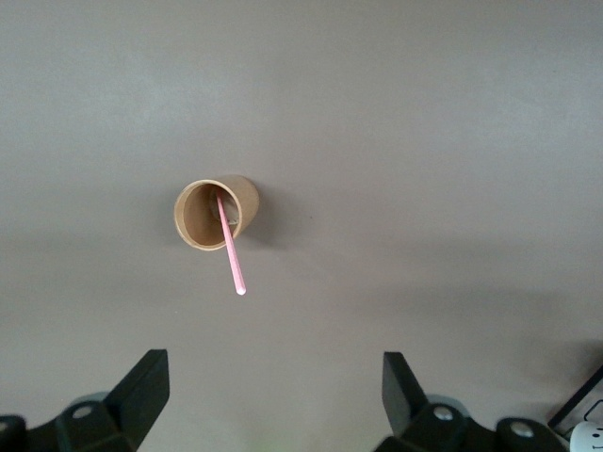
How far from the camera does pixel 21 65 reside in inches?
20.09

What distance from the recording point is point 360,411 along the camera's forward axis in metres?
0.601

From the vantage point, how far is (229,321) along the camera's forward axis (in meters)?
0.577

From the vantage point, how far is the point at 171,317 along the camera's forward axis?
0.579 metres

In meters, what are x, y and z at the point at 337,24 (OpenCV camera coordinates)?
(0.045, -0.272, 0.486)

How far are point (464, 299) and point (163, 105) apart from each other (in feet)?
1.734

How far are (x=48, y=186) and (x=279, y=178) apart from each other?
0.349 meters

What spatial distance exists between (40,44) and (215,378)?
558 millimetres

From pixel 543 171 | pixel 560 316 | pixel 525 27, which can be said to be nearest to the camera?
pixel 525 27

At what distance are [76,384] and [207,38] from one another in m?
0.593

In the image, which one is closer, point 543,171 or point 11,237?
point 543,171

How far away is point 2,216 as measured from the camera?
0.555m

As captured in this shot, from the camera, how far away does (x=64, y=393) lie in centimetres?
61.4

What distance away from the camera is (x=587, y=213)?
523 mm

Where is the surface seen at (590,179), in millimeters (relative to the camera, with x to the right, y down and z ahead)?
(407, -68, 514)

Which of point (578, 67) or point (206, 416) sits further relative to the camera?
point (206, 416)

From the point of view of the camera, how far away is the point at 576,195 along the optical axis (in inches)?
20.42

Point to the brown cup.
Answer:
[215,213]
